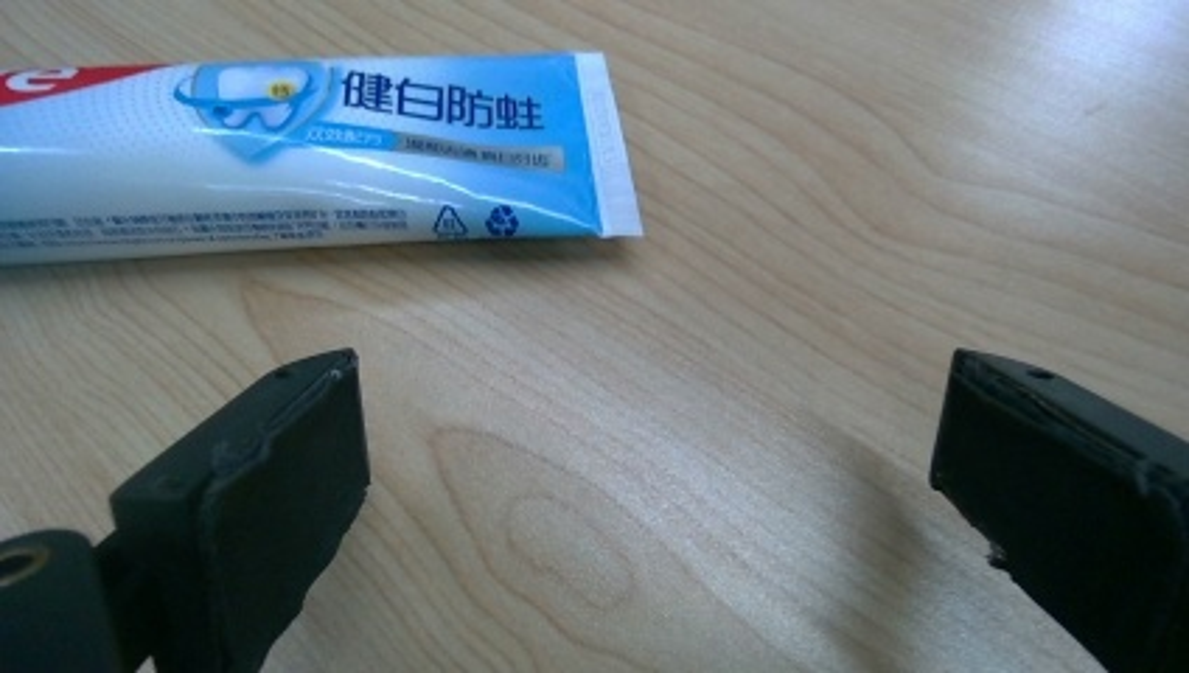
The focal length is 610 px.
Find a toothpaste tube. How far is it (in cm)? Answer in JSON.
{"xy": [211, 158], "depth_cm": 11.5}
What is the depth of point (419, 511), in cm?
10.8
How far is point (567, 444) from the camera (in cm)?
11.4
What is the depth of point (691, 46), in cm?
17.0
